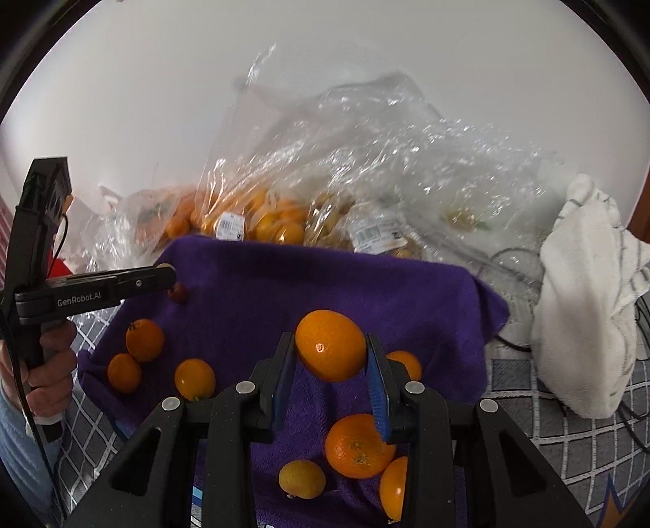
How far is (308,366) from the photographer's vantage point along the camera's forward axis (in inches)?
4.24

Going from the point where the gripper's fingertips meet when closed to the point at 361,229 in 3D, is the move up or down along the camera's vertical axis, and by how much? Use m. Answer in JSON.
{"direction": "up", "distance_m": 0.081}

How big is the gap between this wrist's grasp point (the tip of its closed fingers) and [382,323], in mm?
83

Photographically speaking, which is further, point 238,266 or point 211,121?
point 211,121

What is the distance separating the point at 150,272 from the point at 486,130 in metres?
0.36

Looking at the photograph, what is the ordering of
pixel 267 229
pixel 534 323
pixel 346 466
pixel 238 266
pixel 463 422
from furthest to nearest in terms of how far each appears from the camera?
pixel 267 229
pixel 238 266
pixel 534 323
pixel 346 466
pixel 463 422

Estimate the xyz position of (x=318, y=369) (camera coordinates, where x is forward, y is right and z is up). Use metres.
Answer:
(0.104, -0.005, -0.041)

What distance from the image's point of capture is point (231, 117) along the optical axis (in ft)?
0.91

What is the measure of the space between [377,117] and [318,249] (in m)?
0.16

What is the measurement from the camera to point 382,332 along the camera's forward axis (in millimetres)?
196

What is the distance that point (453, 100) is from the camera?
203 millimetres

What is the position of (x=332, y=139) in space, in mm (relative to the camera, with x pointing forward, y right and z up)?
(258, 4, 155)

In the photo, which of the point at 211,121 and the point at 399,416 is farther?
the point at 211,121

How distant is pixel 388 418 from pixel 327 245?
19.1cm

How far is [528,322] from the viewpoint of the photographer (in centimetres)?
17.6

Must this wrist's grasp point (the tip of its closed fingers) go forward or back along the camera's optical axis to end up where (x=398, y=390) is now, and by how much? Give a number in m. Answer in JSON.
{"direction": "back", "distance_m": 0.052}

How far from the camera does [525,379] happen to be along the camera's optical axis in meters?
0.14

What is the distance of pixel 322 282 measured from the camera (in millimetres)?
228

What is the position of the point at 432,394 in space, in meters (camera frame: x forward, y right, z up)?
(0.071, 0.034, -0.040)

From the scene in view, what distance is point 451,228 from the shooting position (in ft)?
0.80

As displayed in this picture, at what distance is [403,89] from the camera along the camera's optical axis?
0.21 m

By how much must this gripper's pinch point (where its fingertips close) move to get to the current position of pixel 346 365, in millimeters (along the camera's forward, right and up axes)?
(-26, 6, -2)

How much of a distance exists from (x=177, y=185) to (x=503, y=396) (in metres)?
0.56

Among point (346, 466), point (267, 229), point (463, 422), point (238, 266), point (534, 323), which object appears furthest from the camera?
point (267, 229)

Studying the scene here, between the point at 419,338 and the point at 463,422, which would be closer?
the point at 463,422

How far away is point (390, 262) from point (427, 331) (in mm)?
65

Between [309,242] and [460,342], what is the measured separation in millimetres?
178
